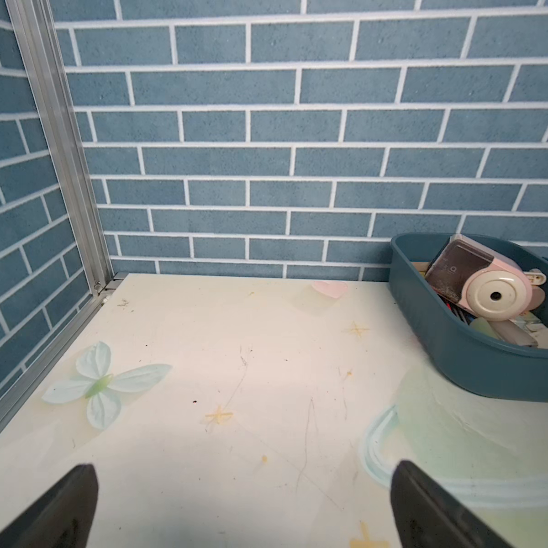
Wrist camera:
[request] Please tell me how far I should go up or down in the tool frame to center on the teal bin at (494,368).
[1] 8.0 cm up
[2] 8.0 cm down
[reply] [2] 8.0 cm down
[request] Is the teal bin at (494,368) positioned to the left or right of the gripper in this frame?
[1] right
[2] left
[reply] [1] right
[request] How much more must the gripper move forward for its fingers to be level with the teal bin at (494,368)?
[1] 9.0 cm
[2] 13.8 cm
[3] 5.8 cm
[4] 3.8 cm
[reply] [2] 13.8 cm
